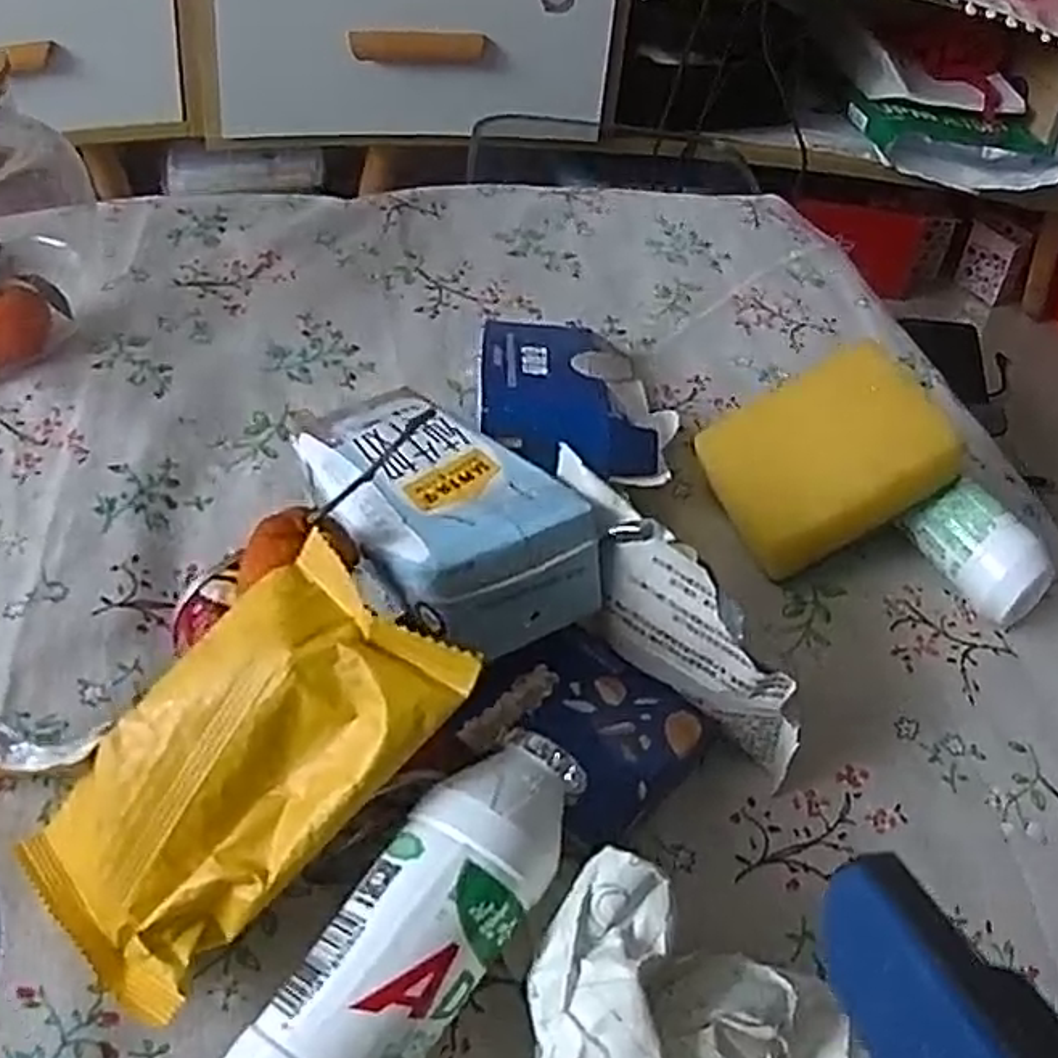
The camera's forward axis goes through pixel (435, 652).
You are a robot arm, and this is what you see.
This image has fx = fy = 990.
[request] What would the coordinates of the small white bottle be in the camera's reference frame (x right, y down, z forward), in metres?
[reply] (0.210, -0.016, 0.314)
[request] What is the 3D position of the yellow sponge relative to the camera, given as x, y, z in metres with axes x right, y down, z forward?
[reply] (0.150, -0.047, 0.325)
[request] With axes x right, y down, z forward, give the vector in metres that goes from the camera to the dark blue packet.
[reply] (0.057, 0.043, 0.266)
[request] where is the yellow wrapper relative to the camera? answer as x, y, z in metres, using x right, y down, z forward.
[reply] (-0.035, 0.042, 0.224)
